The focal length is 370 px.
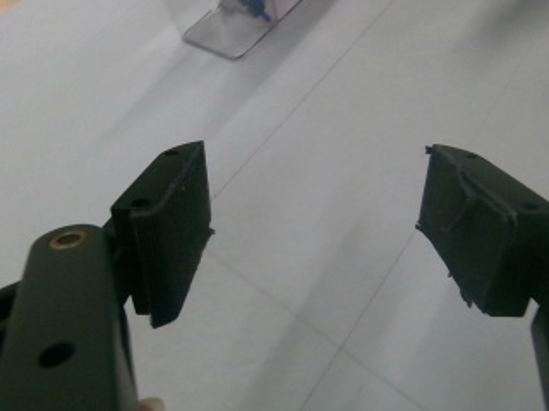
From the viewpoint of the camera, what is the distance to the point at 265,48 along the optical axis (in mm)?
244

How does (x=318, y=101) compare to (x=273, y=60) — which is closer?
(x=318, y=101)

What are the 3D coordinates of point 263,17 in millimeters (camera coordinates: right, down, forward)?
(-7, -124, 246)

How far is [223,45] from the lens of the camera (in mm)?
252

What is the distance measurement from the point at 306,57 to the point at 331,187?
9.8 cm

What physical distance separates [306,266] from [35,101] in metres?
0.230

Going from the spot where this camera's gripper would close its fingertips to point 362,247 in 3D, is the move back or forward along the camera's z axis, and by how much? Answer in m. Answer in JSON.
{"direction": "forward", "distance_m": 0.058}

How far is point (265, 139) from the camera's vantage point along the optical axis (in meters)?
0.207

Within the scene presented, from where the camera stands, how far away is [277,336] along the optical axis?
154mm

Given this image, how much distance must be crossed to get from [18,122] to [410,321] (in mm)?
274

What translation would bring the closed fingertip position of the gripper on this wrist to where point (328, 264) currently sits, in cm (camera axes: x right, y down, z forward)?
(1.4, 3.1, 5.8)

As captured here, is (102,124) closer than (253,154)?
No

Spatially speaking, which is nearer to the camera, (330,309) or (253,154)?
(330,309)

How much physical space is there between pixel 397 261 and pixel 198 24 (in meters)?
0.219

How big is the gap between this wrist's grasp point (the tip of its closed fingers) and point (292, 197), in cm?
7.8

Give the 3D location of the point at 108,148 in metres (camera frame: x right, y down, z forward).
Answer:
(-0.099, -0.035, 0.229)

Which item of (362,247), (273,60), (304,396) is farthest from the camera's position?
(273,60)

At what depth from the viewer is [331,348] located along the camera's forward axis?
148mm

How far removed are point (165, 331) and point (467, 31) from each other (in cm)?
23.5

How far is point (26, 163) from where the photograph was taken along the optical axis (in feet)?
0.774

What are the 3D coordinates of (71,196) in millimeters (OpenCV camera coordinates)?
(-115, -5, 215)

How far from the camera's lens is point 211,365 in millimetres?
154

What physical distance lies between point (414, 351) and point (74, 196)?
0.631 ft

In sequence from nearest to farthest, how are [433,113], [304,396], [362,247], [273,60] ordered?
[304,396]
[362,247]
[433,113]
[273,60]

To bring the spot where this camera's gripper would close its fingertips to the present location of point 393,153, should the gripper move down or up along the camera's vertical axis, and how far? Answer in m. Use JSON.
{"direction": "up", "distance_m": 0.022}

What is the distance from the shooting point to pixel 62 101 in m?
0.261

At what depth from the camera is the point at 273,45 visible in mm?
244
